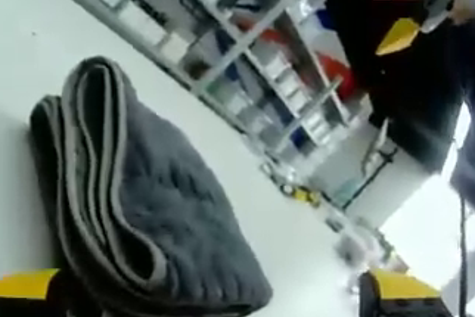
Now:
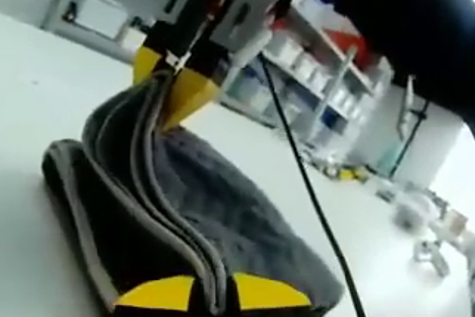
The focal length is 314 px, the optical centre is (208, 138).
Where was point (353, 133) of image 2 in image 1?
[318, 158]
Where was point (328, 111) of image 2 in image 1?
[299, 131]
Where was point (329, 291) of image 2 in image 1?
[258, 292]
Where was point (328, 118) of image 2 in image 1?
[297, 138]
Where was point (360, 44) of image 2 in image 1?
[347, 76]
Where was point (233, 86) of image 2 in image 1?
[214, 83]
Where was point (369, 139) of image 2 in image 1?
[332, 168]
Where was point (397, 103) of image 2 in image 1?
[367, 141]
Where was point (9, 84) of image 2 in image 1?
[10, 30]
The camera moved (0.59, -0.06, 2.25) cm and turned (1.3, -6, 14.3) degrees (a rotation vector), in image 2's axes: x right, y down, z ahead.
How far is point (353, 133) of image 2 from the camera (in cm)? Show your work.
Match in image 1: (318, 158)
Lens distortion: too large to triangulate
Depth by eye ≈ 481.9 cm
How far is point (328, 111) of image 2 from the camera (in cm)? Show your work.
Match in image 1: (299, 131)
Lens distortion: too large to triangulate
Depth by eye ≈ 459.0 cm
